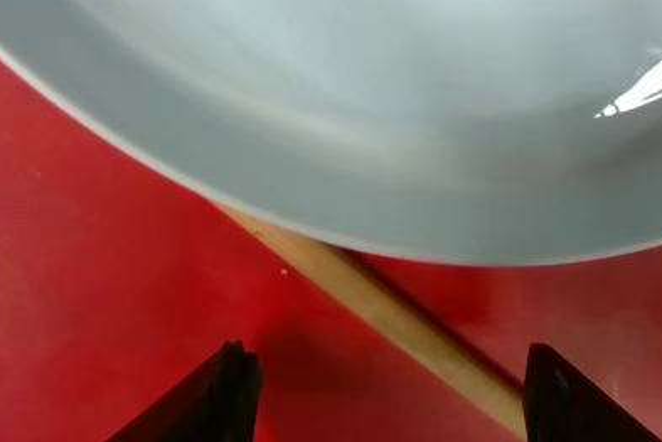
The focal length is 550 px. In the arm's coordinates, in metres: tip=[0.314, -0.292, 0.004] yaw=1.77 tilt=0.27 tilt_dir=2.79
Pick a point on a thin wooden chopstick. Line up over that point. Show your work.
Thin wooden chopstick: at (389, 318)
Spot straight below the gripper: (379, 342)
Offset right in the picture ≈ 0.002 m
Offset up in the picture ≈ 0.005 m
Picture right, in the arm's axes = (cos(yaw), sin(yaw)) = (cos(1.77), sin(1.77)) = (-0.198, 0.980)
Picture up, in the arm's axes = (-sin(yaw), cos(yaw)) = (-0.980, -0.198)
Move = offset right × picture right + offset up × picture up = 0.002 × (-0.198, 0.980) + 0.005 × (-0.980, -0.198) = (-0.005, 0.001) m
Goal = tip + move = (0.314, -0.292) + (-0.005, 0.001) = (0.309, -0.291) m
Distance to move = √((-0.005)² + 0.001²) = 0.005 m
Lined up already (within 0.02 m)? 0.005 < 0.02, so yes
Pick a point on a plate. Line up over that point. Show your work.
Plate: at (408, 44)
Spot straight below the gripper: (379, 342)
Offset right in the picture ≈ 0.004 m
Offset up in the picture ≈ 0.055 m
Picture right, in the arm's axes = (cos(yaw), sin(yaw)) = (cos(1.77), sin(1.77)) = (-0.198, 0.980)
Picture up, in the arm's axes = (-sin(yaw), cos(yaw)) = (-0.980, -0.198)
Move = offset right × picture right + offset up × picture up = 0.004 × (-0.198, 0.980) + 0.055 × (-0.980, -0.198) = (-0.055, -0.007) m
Goal = tip + move = (0.314, -0.292) + (-0.055, -0.007) = (0.259, -0.299) m
Distance to move = √((-0.055)² + (-0.007)²) = 0.055 m
Lined up already (within 0.02 m)? 0.055 ≥ 0.02, so no
